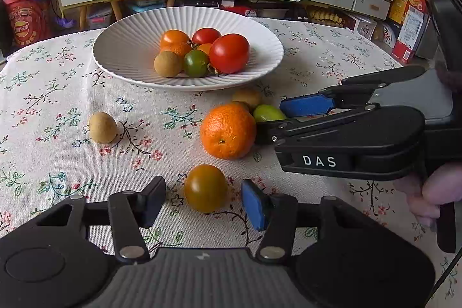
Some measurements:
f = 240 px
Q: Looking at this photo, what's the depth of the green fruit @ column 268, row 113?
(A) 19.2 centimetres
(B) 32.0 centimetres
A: A
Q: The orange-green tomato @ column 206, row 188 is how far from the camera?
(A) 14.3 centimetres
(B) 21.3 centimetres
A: A
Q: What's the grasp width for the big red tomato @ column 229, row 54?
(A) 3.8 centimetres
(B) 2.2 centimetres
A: A
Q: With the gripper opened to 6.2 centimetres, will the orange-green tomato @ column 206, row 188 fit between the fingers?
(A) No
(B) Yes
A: B
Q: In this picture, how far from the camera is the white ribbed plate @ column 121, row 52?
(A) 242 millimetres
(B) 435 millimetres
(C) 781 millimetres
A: A
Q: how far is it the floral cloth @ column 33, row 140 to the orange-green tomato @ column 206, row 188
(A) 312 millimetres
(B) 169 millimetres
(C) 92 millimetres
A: B
